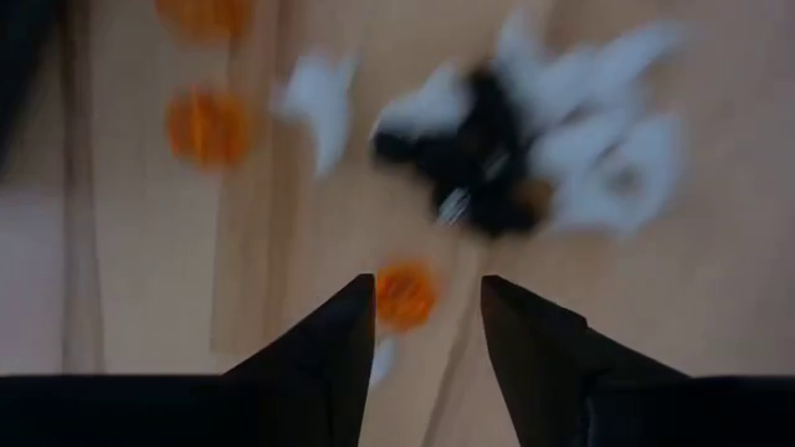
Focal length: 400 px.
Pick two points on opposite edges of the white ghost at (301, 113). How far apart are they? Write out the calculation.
Physical size ~ 2.5 cm
Edge pixels: (272, 110), (349, 118)
Size in the image = sqrt((349 - 272)**2 + (118 - 110)**2) = 77 px
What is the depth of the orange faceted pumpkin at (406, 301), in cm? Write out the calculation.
Physical size ~ 2.4 cm
Edge pixels: (406, 262), (406, 329)
Size in the image = 329 - 262 = 67 px
Depth = focal length * physical size / size in the image = 400 * 2.4 / 67 = 14.3 cm
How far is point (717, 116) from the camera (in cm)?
12.3
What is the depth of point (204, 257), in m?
0.142
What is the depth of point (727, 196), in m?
0.130
